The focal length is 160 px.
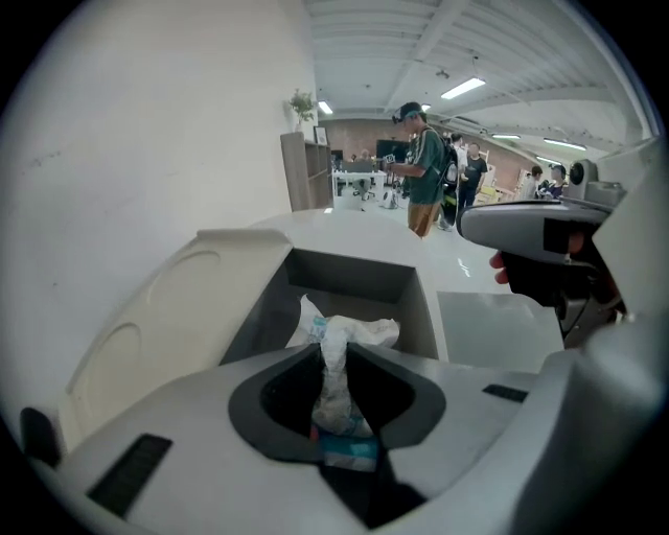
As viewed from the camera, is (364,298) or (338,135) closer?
(364,298)

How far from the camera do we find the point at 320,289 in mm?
187

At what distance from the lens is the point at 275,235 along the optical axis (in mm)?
145

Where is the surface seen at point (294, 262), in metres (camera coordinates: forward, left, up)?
(0.169, 0.043, 0.005)

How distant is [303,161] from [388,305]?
0.95 m

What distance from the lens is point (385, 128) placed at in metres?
3.84

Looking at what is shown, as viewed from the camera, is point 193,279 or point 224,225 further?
point 224,225

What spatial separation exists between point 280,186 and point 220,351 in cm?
94.5

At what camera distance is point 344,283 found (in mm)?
173

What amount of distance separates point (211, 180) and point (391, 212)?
3783 millimetres

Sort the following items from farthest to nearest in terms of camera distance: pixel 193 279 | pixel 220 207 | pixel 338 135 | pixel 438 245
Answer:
1. pixel 338 135
2. pixel 438 245
3. pixel 220 207
4. pixel 193 279

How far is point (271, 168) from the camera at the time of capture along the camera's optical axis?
70.1 cm

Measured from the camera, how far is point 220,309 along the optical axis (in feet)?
0.30

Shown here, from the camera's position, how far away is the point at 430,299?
0.11 metres

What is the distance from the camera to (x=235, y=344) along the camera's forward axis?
0.10 meters

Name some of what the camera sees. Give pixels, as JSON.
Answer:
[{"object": "crumpled white packet", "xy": [341, 340]}]

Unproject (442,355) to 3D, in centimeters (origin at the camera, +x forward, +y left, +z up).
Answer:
(7.9, -6.8, -5.5)

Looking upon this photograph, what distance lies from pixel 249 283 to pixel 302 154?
0.95m
